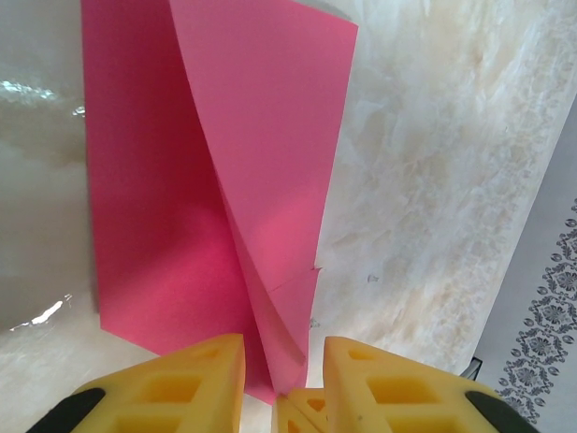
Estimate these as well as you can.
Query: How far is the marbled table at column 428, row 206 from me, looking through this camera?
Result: It's 25.4 cm away.
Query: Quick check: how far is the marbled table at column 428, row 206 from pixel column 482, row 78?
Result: It's about 9.4 cm.
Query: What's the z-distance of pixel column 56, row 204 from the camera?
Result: That's 8.7 cm.
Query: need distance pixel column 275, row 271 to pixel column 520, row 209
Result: It comes to 45.7 cm.
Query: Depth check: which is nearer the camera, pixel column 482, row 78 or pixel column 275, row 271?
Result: It looks like pixel column 275, row 271 is nearer.
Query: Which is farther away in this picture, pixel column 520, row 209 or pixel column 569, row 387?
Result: My answer is pixel column 569, row 387.
